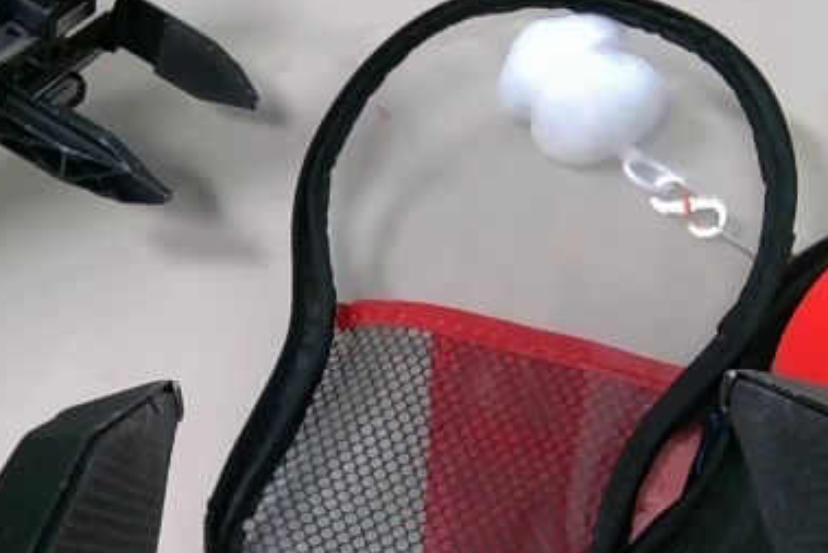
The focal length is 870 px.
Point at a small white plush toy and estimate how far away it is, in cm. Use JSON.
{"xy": [588, 99], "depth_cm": 34.0}
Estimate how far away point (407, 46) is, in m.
0.352
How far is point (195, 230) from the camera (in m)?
0.361
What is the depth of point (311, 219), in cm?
32.2
